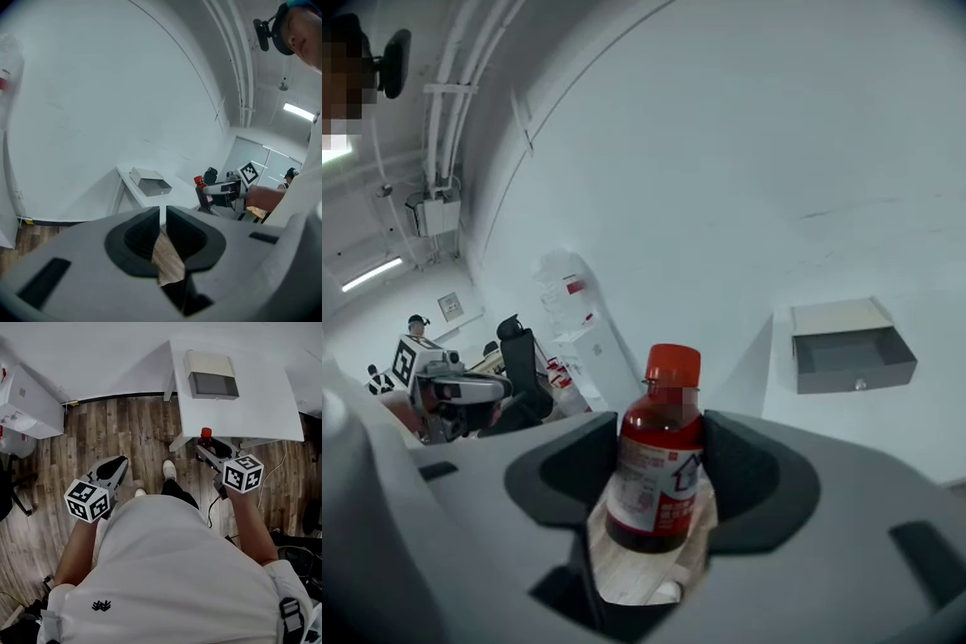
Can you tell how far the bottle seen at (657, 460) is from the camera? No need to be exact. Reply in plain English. The camera is separated from the bottle seen at (657, 460) by 8 cm.
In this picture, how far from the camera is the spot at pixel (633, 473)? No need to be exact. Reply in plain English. The spot at pixel (633, 473) has a depth from the camera of 8 cm.
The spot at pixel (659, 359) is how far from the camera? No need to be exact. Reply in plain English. From the viewpoint of this photo, the spot at pixel (659, 359) is 10 cm away.
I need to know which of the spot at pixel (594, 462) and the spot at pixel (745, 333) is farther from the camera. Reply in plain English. In this photo, of the spot at pixel (594, 462) and the spot at pixel (745, 333), the more distant one is the spot at pixel (745, 333).
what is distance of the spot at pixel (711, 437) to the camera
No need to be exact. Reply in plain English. Looking through the camera, the spot at pixel (711, 437) is about 8 cm away.
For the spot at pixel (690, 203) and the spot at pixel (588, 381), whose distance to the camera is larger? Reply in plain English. Between the spot at pixel (690, 203) and the spot at pixel (588, 381), the object deeper in the scene is the spot at pixel (588, 381).
